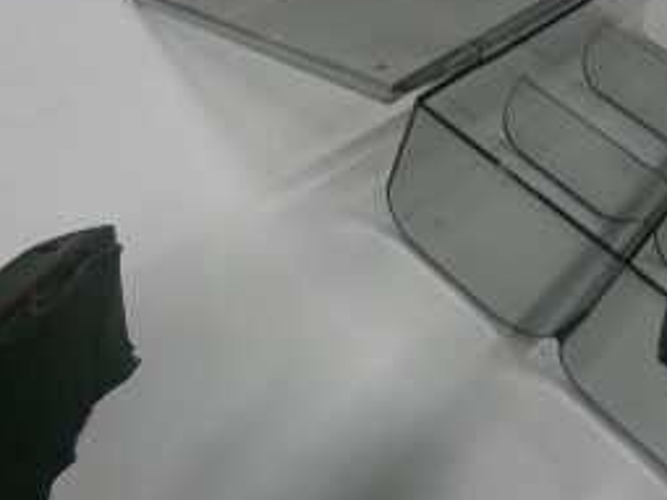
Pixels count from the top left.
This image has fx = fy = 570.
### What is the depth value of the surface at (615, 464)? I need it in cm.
13.9 centimeters

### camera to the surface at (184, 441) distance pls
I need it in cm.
12.5 centimeters

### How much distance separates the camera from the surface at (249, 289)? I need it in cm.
14.9 centimeters

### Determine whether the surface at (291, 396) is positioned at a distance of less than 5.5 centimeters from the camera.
no

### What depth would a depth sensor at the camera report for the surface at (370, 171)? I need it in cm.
17.9 centimeters

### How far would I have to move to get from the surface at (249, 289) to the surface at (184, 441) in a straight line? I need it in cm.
4.1 centimeters

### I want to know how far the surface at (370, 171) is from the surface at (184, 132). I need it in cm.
5.9 centimeters

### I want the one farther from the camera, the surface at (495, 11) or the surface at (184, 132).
the surface at (495, 11)

